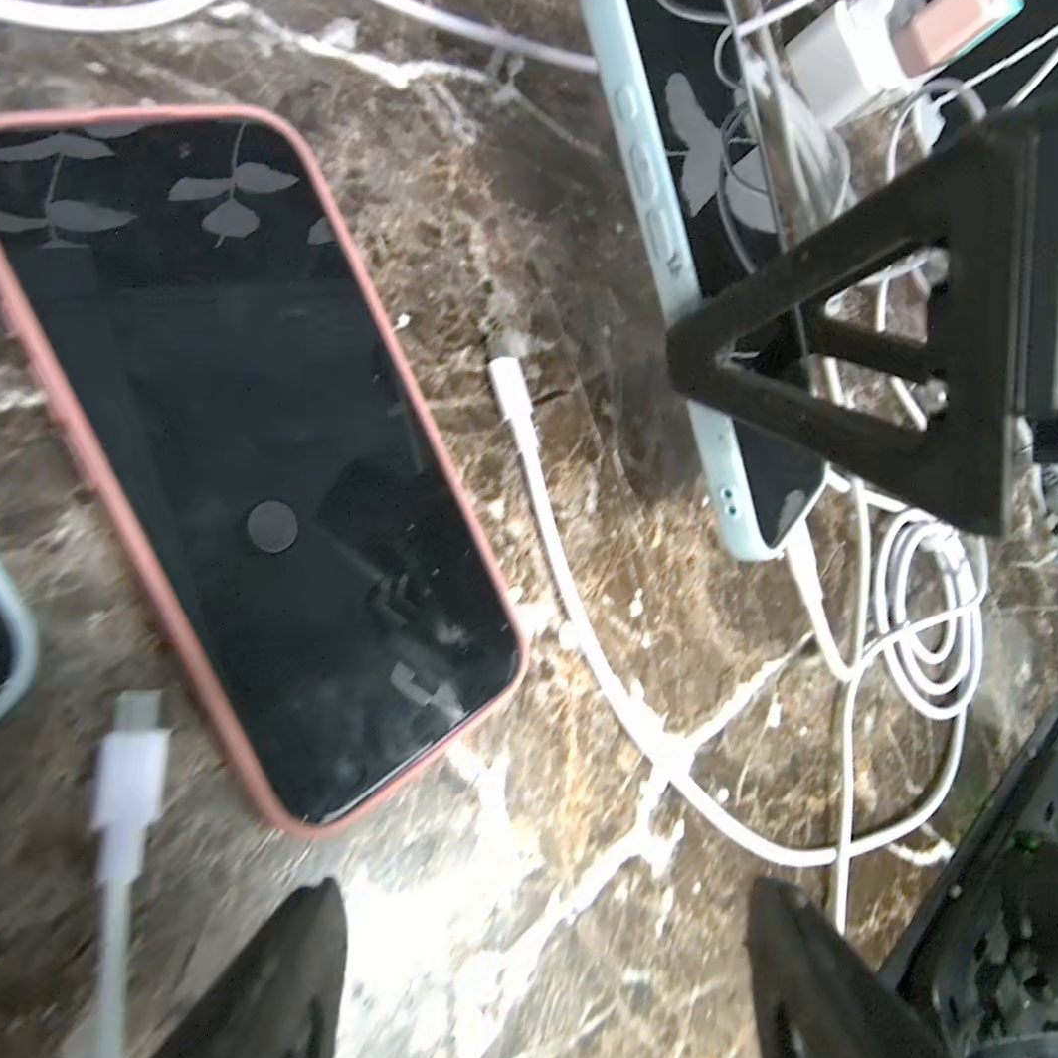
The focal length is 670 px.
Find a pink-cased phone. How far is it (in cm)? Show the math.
Pixel: (227, 450)
Opposite edges: (100, 503), (407, 360)
Size in pixels = √((407 − 100)² + (503 − 360)²) = 339 px
Real size ≈ 7.5 cm
Depth = focal length × real size / size in pixels = 670 × 7.5 / 339 = 14.8 cm
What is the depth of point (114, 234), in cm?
14.1
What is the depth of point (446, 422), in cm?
19.0
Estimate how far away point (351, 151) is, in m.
0.19
